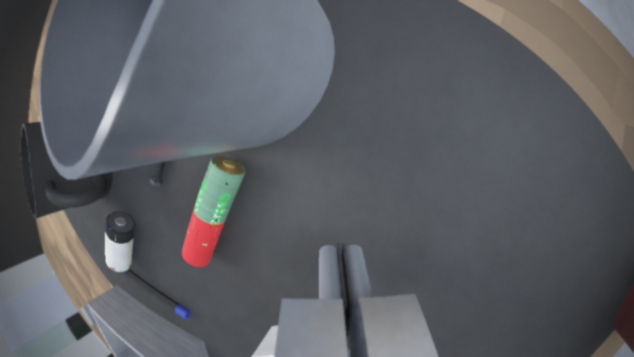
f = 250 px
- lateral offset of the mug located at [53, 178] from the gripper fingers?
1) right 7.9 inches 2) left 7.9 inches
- 2
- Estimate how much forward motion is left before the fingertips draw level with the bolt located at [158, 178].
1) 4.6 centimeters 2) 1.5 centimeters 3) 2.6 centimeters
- 1
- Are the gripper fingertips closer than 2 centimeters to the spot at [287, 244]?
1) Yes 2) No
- 2
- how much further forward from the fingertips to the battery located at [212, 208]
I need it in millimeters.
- 18 millimeters
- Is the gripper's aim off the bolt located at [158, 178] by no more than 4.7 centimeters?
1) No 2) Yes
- 1
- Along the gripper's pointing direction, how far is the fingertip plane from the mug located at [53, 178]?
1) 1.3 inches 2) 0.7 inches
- 2
